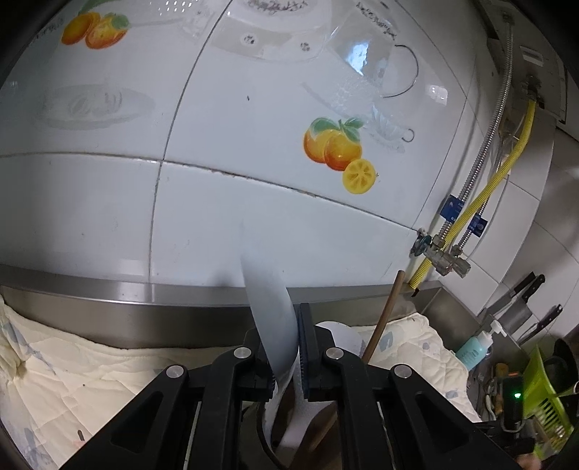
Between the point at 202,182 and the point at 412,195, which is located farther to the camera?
the point at 412,195

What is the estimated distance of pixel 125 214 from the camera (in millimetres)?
132

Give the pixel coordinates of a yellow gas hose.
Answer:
[507, 163]

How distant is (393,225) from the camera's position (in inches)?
11.06

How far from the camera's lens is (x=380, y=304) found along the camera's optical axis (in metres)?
0.348

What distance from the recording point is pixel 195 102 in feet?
0.372

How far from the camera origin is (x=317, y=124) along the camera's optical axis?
160 mm

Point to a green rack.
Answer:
(543,398)

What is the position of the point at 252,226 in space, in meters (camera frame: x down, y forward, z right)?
(-0.021, 0.191, -0.032)

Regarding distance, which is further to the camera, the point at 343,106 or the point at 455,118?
the point at 455,118

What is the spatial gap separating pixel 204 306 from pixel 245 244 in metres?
0.067

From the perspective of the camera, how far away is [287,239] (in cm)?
21.6

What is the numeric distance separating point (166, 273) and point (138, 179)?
0.286 feet

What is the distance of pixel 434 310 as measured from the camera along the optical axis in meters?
0.513

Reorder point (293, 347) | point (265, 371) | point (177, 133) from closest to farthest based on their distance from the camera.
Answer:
point (265, 371) → point (293, 347) → point (177, 133)

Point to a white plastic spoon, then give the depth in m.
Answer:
(270, 300), 0.097 m

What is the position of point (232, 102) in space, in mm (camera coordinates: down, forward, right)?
(-102, 124, -40)

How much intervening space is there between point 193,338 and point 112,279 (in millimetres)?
98

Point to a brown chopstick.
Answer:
(384,318)

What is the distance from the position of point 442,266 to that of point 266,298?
12.73 inches

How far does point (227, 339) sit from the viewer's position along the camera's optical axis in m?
0.217
